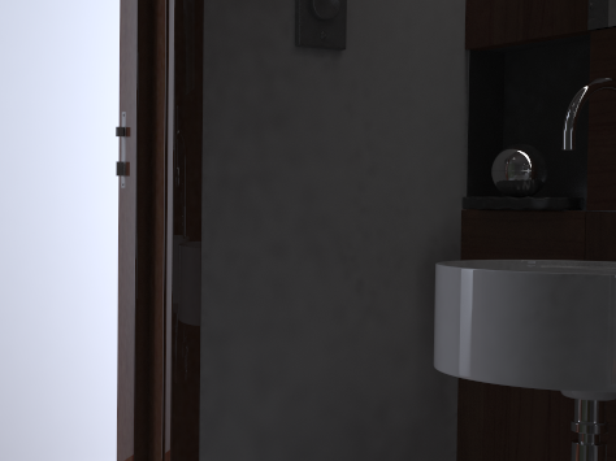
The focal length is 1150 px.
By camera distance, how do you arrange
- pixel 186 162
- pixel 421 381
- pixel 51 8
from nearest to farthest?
pixel 186 162
pixel 421 381
pixel 51 8

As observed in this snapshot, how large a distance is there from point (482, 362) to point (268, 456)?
54 cm

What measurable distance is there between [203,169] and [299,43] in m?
0.30

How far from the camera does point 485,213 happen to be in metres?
2.31

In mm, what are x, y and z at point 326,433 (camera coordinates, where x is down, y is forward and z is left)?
(383, 2183, -35)

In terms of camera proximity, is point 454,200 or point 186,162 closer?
point 186,162

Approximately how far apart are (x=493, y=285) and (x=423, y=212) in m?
0.60

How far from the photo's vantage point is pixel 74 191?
3570 millimetres

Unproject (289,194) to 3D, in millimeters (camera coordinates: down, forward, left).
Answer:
(-66, 2118, 35)

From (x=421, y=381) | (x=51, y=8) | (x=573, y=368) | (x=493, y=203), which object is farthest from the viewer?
(x=51, y=8)

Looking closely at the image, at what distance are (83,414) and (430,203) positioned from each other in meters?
1.73

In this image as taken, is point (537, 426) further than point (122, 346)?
Yes

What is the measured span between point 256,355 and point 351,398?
9.3 inches

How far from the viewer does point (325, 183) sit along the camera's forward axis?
2.17m

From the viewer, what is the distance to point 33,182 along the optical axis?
3.49 metres

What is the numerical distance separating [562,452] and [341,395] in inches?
16.2

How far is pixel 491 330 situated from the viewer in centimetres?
172

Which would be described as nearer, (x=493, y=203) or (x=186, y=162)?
(x=186, y=162)

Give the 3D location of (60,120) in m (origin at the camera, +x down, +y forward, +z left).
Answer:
(-0.34, 3.54, 0.77)

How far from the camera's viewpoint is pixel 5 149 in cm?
343

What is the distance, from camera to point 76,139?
3.57m

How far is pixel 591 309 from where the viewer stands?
1661 mm

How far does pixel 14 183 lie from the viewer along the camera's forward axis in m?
3.45
